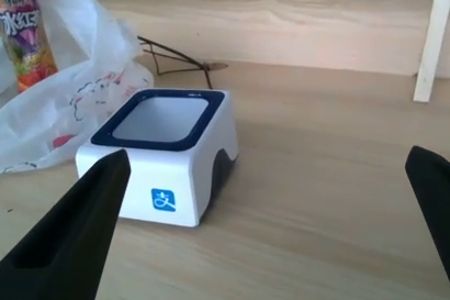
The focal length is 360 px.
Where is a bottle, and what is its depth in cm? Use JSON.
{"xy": [27, 33], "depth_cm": 44.7}
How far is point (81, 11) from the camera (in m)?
0.47
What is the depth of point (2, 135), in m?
0.34
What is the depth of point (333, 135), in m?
0.38
